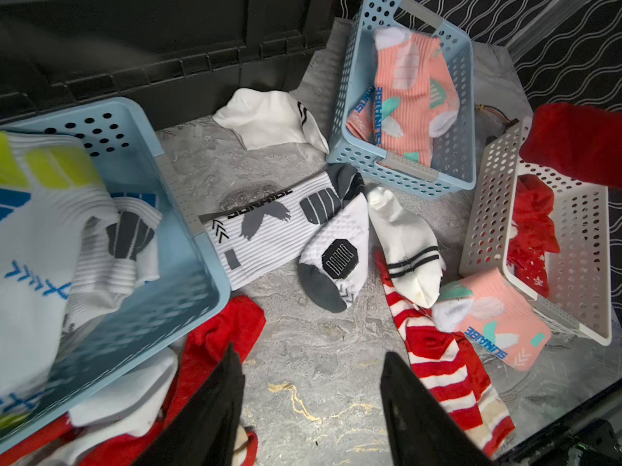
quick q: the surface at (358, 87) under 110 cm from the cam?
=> Yes
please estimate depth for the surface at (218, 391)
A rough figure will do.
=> 8 cm
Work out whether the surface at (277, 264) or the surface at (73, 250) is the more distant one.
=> The surface at (277, 264)
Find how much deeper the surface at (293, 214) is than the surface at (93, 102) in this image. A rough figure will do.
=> 13 cm
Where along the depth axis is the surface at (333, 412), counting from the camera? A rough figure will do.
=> 32 cm
